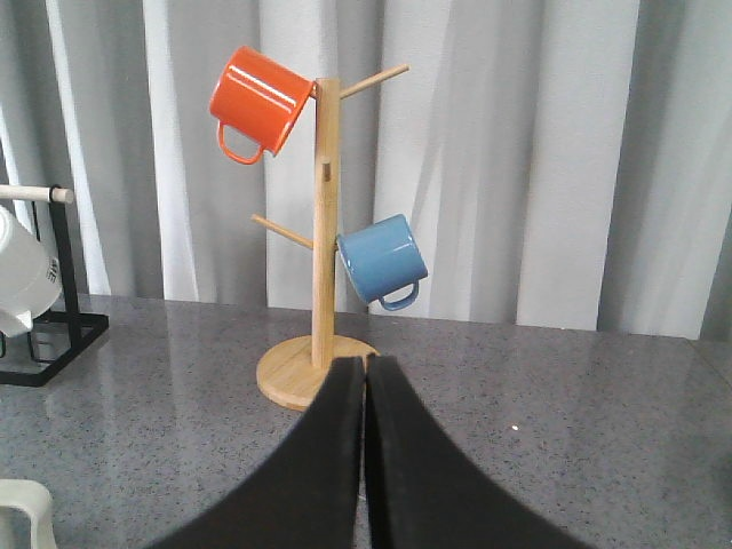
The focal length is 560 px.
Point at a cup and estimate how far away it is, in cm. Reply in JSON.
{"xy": [382, 257], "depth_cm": 49.7}
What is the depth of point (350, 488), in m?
0.07
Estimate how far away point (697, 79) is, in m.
0.57
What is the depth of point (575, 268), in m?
0.65
